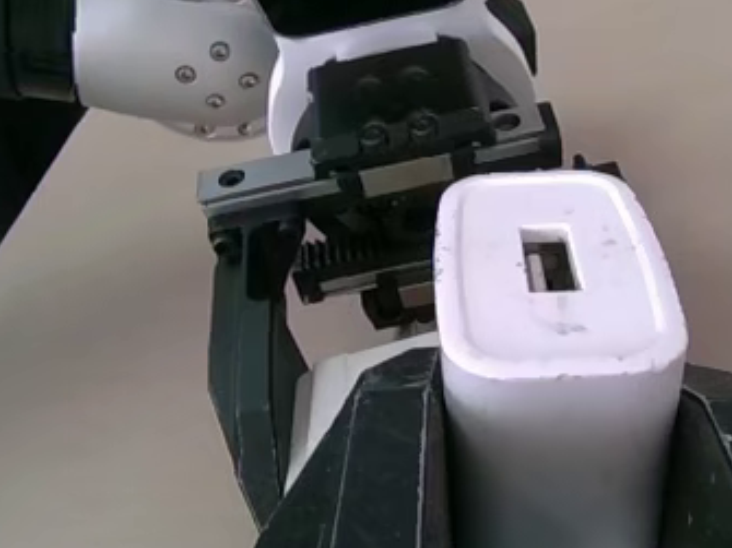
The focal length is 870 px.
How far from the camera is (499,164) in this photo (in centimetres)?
17.5

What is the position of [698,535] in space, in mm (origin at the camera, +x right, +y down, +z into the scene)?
(29, 23, 73)

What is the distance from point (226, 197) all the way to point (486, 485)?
114mm

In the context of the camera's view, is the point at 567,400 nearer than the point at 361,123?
Yes

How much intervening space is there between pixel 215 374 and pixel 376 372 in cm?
8.6

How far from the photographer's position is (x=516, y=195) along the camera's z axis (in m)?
0.099

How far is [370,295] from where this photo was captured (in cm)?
20.1

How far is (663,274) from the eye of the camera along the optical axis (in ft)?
0.276

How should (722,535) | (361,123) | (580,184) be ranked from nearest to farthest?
(722,535), (580,184), (361,123)

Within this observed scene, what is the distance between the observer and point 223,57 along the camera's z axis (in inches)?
9.59

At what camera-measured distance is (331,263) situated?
196 mm

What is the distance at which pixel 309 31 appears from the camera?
0.174 m

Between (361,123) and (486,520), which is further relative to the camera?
(361,123)

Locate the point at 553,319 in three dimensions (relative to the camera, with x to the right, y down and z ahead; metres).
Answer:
(0.018, 0.004, 0.080)

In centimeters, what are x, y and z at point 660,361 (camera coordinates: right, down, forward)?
(2.6, 0.8, 7.4)

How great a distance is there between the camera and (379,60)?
0.180 meters

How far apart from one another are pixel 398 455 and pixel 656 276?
3.2cm

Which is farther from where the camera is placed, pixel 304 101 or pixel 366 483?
pixel 304 101

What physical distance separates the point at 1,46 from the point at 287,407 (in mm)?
139

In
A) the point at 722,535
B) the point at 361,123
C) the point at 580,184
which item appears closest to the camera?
the point at 722,535

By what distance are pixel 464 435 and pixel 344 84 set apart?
0.371ft

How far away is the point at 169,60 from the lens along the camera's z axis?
243 millimetres
